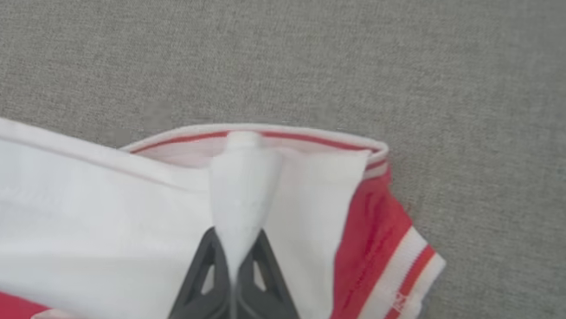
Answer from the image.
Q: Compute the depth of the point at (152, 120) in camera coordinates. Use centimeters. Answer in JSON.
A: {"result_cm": 18.5}
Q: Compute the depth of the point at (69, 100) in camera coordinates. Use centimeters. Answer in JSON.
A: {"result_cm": 19.5}
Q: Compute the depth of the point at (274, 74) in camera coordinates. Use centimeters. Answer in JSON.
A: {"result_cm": 17.9}
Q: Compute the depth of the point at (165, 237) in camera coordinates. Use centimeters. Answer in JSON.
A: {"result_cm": 11.2}
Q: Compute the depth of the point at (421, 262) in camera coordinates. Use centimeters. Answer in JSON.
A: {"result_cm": 14.7}
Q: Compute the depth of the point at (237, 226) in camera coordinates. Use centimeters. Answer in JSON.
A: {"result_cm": 9.3}
